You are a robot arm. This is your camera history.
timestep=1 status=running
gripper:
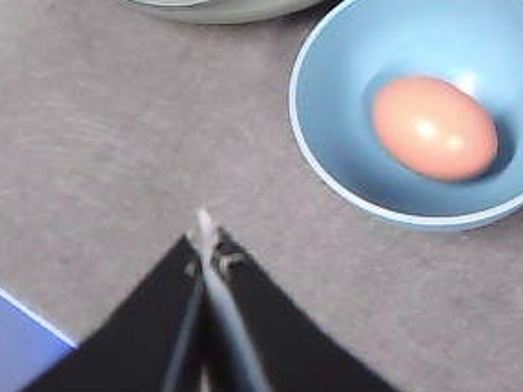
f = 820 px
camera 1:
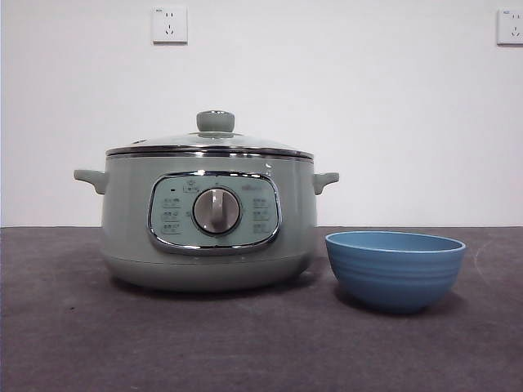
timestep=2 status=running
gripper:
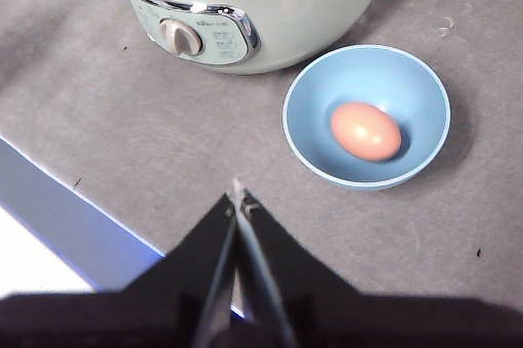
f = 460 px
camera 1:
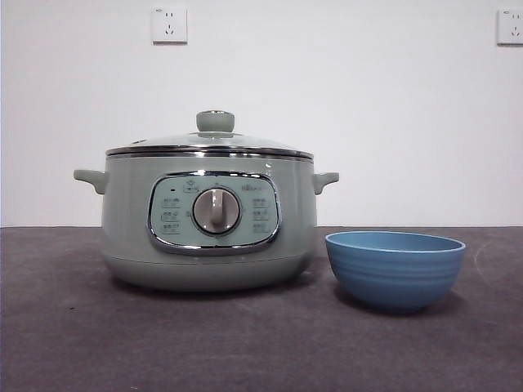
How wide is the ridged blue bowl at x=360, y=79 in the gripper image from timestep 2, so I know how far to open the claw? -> My estimate is 11.9cm.
